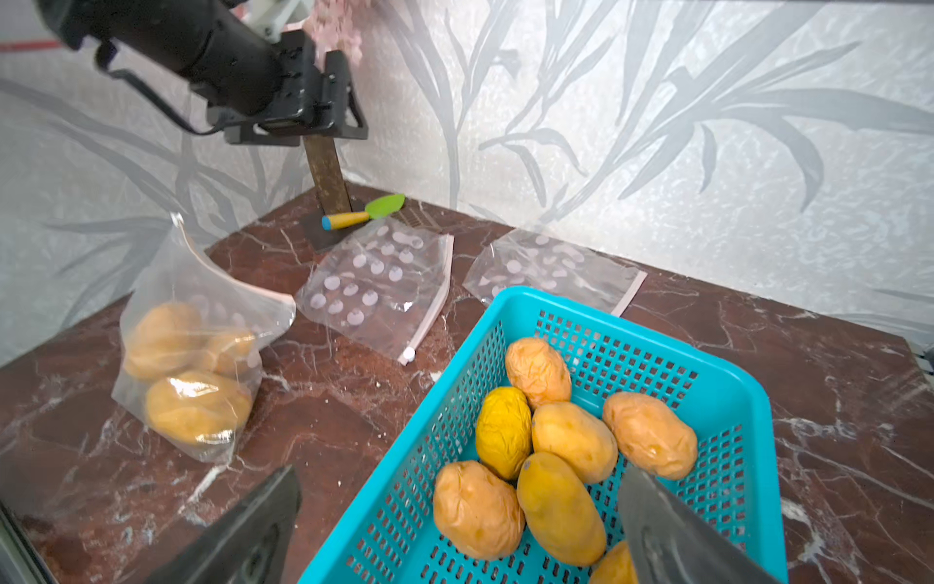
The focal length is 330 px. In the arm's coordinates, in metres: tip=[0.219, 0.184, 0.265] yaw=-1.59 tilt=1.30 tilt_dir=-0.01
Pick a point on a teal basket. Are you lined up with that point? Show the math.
Teal basket: at (455, 365)
Where the gripper would land if it went straight down: below the picture
Offset right in the picture ≈ -0.007 m
Offset up in the picture ≈ 0.157 m
Picture right, in the arm's axes = (cos(yaw), sin(yaw)) = (cos(-1.59), sin(-1.59)) = (-0.019, -1.000)
Picture up, in the arm's axes = (-sin(yaw), cos(yaw)) = (1.000, -0.019)
Move = offset right × picture right + offset up × picture up = -0.007 × (-0.019, -1.000) + 0.157 × (1.000, -0.019) = (0.157, 0.004) m
Goal = tip + move = (0.219, 0.184) + (0.157, 0.004) = (0.376, 0.188) m
Distance to move = √(0.157² + 0.004²) = 0.157 m
Lined up (within 0.02 m)? 0.157 ≥ 0.02, so no
